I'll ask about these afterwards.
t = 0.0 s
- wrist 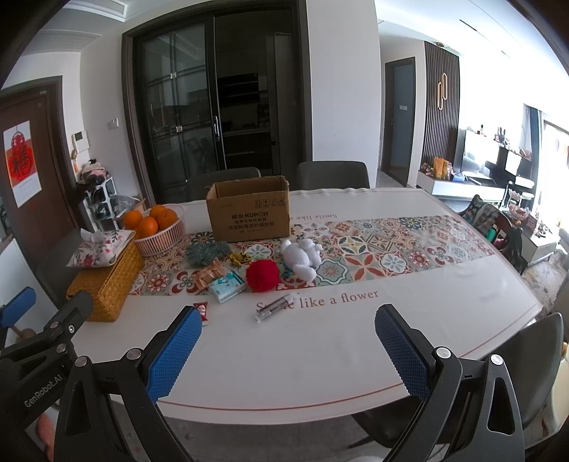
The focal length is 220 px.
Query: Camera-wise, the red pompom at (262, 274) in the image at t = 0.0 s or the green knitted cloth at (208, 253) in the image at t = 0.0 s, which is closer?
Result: red pompom
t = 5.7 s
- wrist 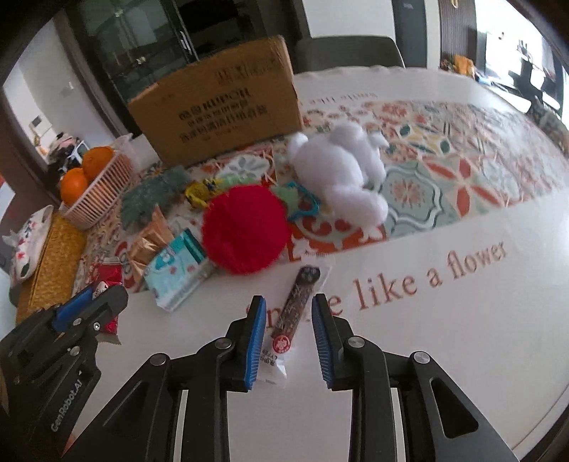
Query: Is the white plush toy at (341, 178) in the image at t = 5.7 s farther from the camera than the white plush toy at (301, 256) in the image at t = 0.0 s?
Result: Nope.
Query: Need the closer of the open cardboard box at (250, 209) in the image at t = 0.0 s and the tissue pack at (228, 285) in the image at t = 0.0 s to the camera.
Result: tissue pack
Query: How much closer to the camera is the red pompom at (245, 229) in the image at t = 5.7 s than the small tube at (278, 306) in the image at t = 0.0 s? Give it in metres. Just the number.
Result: 0.28
